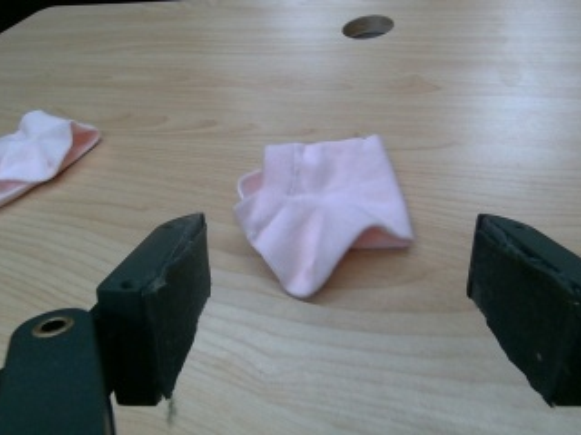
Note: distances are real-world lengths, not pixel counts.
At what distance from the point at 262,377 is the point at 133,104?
0.293 m

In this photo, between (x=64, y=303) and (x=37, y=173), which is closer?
(x=64, y=303)

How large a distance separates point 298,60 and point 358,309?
0.256m

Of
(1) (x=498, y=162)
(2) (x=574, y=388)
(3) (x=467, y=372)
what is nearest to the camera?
(2) (x=574, y=388)

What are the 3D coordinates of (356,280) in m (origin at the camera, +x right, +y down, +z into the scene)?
(0.034, 0.032, 0.199)

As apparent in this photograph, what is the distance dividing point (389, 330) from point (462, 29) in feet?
0.952

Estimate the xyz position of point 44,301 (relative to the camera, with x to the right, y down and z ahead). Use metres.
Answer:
(-0.143, 0.049, 0.235)

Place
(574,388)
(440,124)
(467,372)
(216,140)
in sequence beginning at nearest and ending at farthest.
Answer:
(574,388)
(467,372)
(440,124)
(216,140)

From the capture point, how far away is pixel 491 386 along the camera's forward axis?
15.4 centimetres

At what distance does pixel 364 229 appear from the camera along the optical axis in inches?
7.50

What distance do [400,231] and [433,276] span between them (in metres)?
0.027

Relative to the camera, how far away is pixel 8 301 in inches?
9.47

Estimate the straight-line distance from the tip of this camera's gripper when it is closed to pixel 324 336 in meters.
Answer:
0.087

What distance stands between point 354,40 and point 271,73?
0.085 m

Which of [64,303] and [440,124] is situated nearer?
[64,303]

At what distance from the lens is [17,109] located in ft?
1.356

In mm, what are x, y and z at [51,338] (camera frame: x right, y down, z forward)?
(-37, 19, 63)

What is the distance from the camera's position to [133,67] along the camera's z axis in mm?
422

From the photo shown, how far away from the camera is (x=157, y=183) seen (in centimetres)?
28.5

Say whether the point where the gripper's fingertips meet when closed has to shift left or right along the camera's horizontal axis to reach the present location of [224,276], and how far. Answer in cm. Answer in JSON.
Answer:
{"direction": "left", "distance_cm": 5.0}

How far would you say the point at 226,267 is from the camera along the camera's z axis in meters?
0.223

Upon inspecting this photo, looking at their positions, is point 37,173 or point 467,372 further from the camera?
point 37,173

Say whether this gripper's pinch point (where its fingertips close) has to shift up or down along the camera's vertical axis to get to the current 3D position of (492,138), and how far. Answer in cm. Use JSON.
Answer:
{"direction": "up", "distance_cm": 5.7}

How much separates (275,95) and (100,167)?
15.0 centimetres

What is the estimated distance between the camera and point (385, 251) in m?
0.206

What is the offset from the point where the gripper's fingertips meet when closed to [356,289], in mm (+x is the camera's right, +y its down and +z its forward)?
(19, 29, 84)

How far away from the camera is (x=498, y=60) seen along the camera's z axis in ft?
0.979
